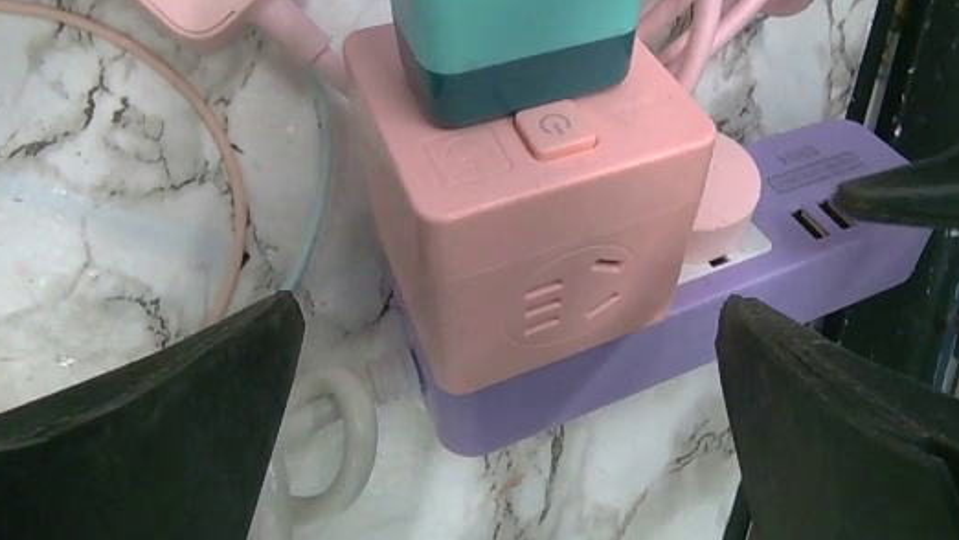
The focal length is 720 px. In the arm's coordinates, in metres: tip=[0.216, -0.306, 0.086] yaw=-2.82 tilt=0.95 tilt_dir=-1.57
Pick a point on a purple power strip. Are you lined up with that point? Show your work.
Purple power strip: at (823, 263)
Where the gripper would land if lowered vertically: (510, 316)
Error right in the picture ~ 0.095 m
Error up in the picture ~ 0.009 m
Picture right, in the arm's axes = (cos(yaw), sin(yaw)) = (cos(-2.82), sin(-2.82)) = (-0.949, -0.316)
Picture up, in the arm's axes = (-sin(yaw), cos(yaw)) = (0.316, -0.949)
Move = error right * picture right + error up * picture up = 0.095 * (-0.949, -0.316) + 0.009 * (0.316, -0.949) = (-0.087, -0.039) m
Target = tip + move = (0.216, -0.306) + (-0.087, -0.039) = (0.129, -0.345) m
Distance to move = sqrt((-0.087)**2 + (-0.039)**2) = 0.095 m
Lined up (within 0.02 m)? 0.095 >= 0.02, so no
